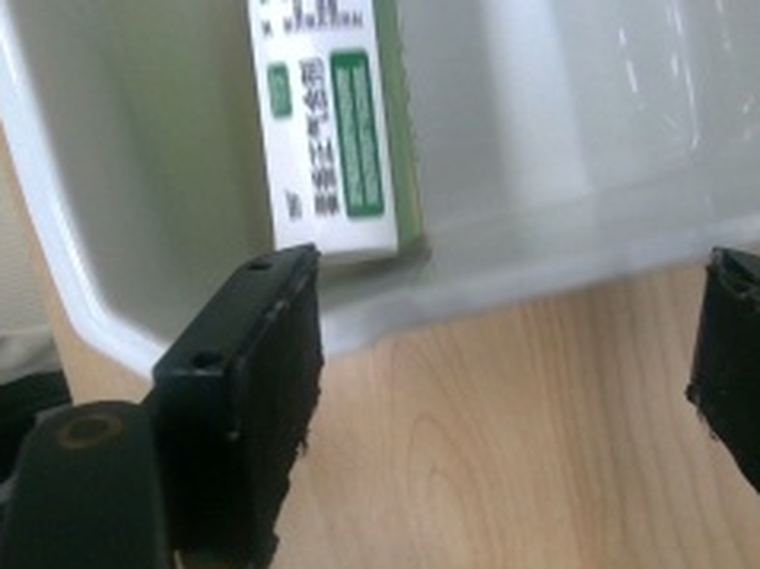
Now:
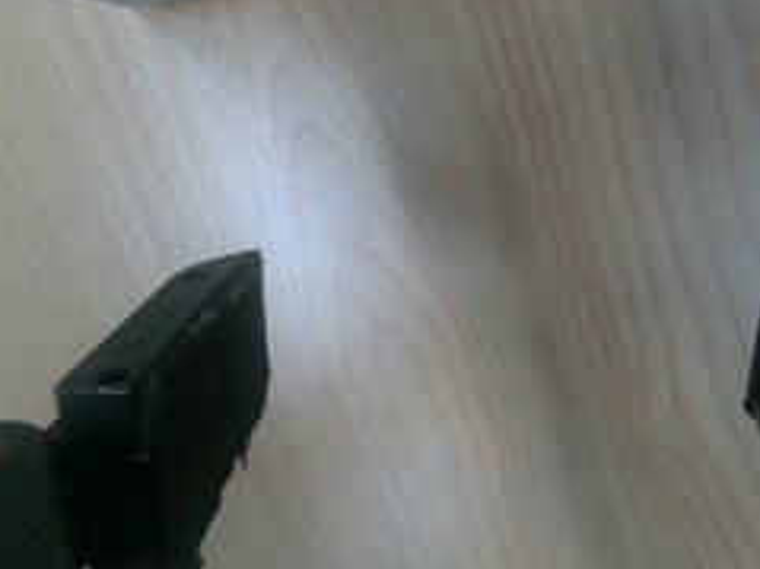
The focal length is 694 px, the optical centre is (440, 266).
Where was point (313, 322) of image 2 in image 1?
[391, 461]
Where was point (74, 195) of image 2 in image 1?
hidden
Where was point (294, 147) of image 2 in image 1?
[393, 349]
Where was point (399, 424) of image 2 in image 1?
[440, 533]
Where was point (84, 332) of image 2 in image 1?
hidden
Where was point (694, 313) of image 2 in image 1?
[639, 476]
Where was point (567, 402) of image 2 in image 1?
[553, 527]
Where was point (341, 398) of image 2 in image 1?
[403, 513]
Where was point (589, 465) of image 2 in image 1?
out of view
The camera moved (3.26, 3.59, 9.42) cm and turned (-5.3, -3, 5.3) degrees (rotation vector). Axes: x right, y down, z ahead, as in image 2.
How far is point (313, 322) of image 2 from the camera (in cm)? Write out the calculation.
Same point in image 1: (391, 461)
Lens distortion: small
Corrected for the turn = (391, 461) rotated by (5.3, 3, -5.3) degrees = (443, 395)
Disparity in x = 443 − 313 = 130 px
Pixels from centre = 443 − 440 = 3 px
Depth = (focal length × move right − pixels from centre × move ahead) / disparity = (694 × 3.26 − 3 × 9.42) / 130 = (2262.44 − 28.26) / 130 = 2234.18 / 130 = 17.2 cm
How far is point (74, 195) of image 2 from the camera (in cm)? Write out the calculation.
Same point in image 1: hidden, so can't triangulate
Estimated depth ≈ 16.9 cm
